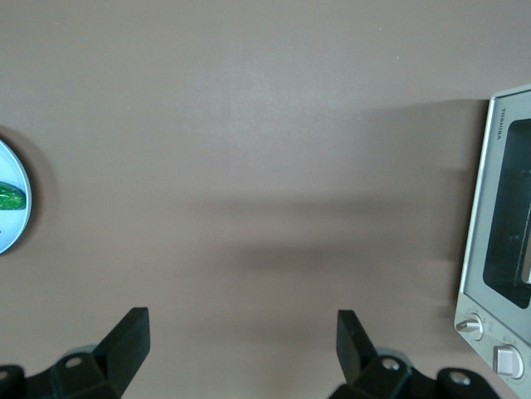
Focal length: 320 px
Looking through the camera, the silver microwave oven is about 42.5 cm away.
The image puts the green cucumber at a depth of 49.8 cm.
